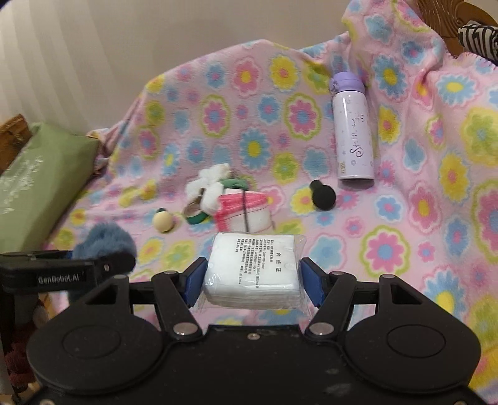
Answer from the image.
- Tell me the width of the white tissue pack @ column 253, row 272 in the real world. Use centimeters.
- 5.1 cm
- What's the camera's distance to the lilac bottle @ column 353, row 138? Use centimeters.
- 32.7 cm
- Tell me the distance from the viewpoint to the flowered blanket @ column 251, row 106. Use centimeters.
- 39.2 cm
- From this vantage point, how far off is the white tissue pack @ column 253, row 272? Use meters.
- 0.122 m
